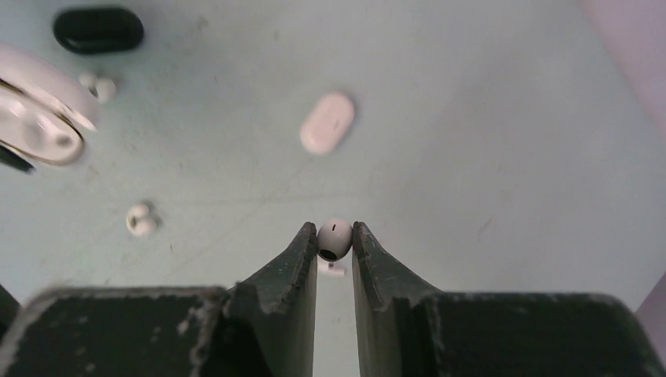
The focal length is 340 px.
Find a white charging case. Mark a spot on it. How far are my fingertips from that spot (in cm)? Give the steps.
Where the fingertips would meet: at (334, 229), depth ~ 14.9 cm
White charging case: at (49, 106), depth ~ 15.9 cm
Ahead = object depth - fingertip depth = 15.9 - 14.9 = 1.0 cm
Right of the fingertips ~ -13.6 cm
Down from the fingertips ~ -5.7 cm
Distance = sqrt(ahead**2 + right**2 + down**2) = sqrt(1.0**2 + (-13.6)**2 + (-5.7)**2) = 14.8 cm
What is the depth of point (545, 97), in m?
0.435
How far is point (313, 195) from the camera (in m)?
0.345
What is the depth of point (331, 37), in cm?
36.0
